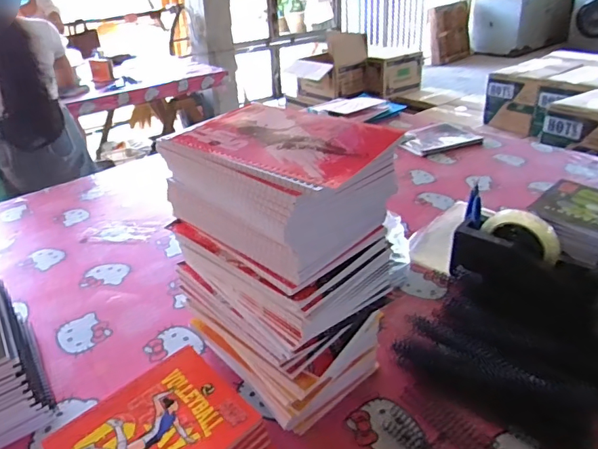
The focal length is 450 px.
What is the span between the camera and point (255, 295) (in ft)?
1.55

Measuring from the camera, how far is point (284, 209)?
366 millimetres

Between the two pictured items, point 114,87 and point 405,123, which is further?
point 114,87

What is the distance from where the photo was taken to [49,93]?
1566 millimetres

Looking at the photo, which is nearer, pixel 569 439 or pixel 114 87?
pixel 569 439

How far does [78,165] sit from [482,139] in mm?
1486

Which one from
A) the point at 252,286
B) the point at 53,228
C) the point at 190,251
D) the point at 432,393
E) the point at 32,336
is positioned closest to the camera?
the point at 252,286

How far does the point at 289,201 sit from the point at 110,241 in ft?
2.21

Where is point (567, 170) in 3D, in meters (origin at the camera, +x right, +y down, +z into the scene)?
(0.633, -0.137, 1.158)

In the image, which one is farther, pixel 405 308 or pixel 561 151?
pixel 561 151

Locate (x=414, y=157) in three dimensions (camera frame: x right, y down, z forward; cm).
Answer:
(30.1, -18.6, 124.1)

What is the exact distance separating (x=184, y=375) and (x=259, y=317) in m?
0.17

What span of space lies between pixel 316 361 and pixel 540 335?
361 millimetres

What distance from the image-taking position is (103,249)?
88.8 centimetres

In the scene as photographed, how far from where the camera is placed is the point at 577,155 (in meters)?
1.22

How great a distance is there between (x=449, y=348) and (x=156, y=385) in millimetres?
378

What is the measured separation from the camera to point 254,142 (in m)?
0.44

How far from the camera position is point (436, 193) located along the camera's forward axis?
3.521 feet

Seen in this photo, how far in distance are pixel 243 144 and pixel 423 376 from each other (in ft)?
1.27

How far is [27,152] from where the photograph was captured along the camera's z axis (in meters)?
1.60

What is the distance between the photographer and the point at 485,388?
594mm

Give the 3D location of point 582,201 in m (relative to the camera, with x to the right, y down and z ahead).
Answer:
(0.449, -0.044, 0.788)

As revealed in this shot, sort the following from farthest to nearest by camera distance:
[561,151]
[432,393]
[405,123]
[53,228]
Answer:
[405,123] → [561,151] → [53,228] → [432,393]
